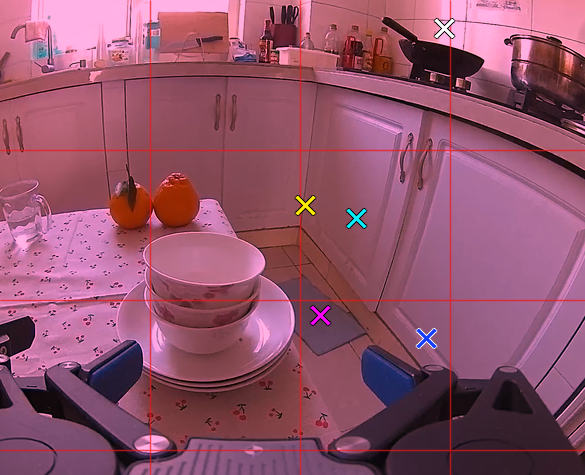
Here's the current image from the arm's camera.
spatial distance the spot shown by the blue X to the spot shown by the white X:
4 feet.
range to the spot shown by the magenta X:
4 feet.
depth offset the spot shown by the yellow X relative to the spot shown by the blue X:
2 feet.
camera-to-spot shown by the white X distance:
4 feet.
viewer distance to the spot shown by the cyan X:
4 feet.
